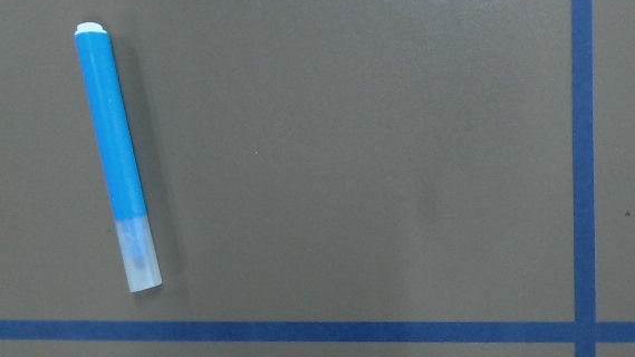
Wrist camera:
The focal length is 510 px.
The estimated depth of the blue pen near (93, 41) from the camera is 25 cm.
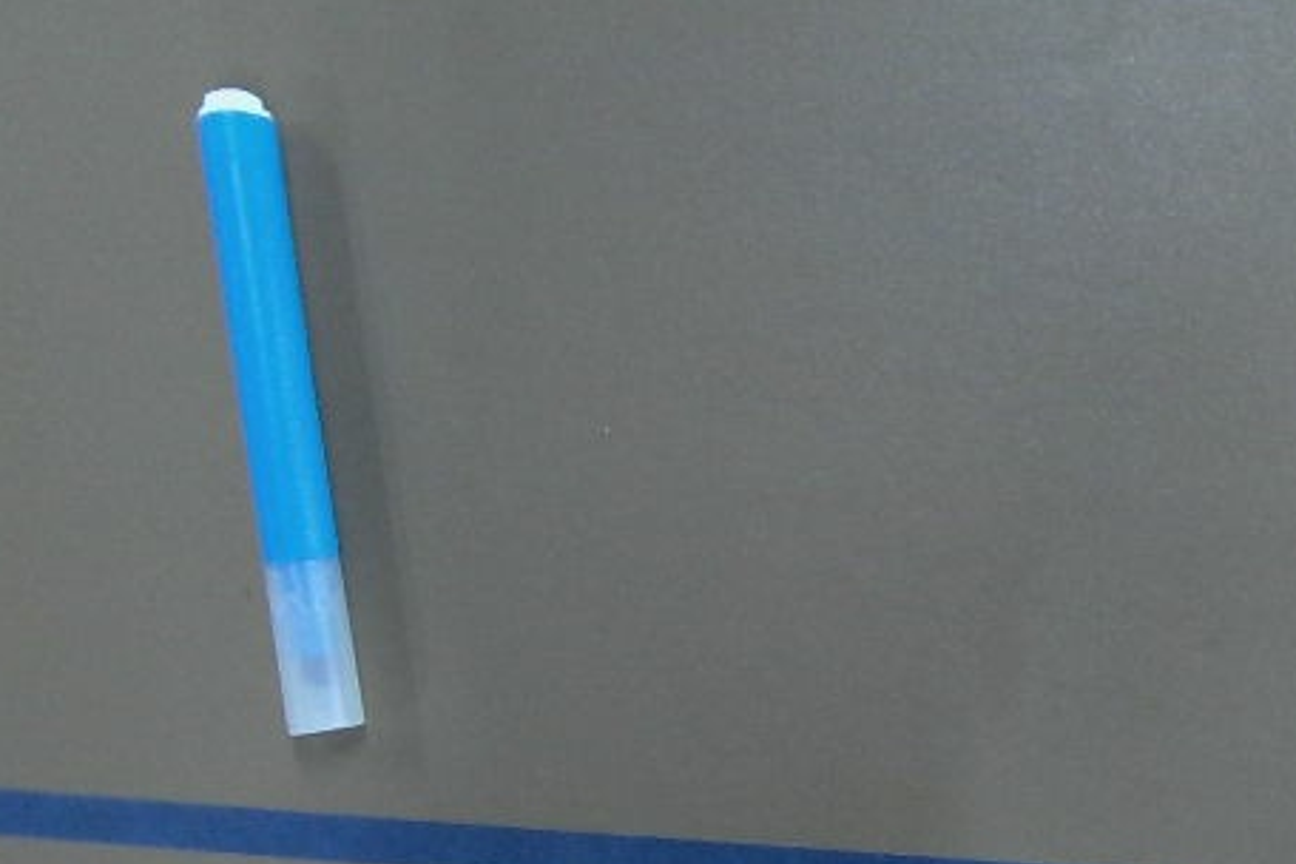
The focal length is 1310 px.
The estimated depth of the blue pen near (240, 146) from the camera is 27 cm.
